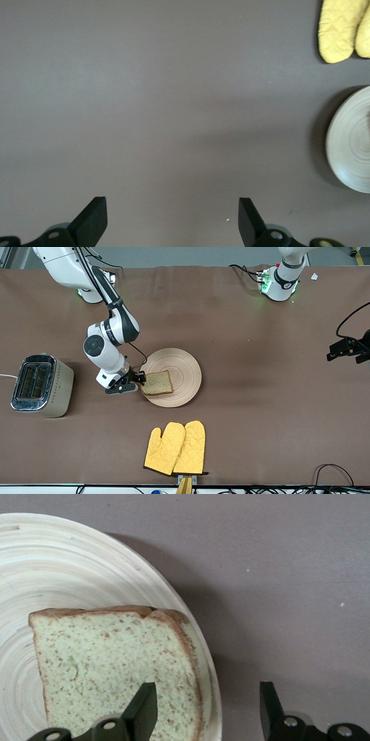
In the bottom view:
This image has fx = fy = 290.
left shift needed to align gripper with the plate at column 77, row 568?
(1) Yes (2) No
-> (1) Yes
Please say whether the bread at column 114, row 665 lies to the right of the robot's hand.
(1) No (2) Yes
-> (1) No
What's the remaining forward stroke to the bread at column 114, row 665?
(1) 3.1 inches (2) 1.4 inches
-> (2) 1.4 inches
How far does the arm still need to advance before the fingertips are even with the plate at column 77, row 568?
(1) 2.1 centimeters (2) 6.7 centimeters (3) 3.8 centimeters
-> (2) 6.7 centimeters
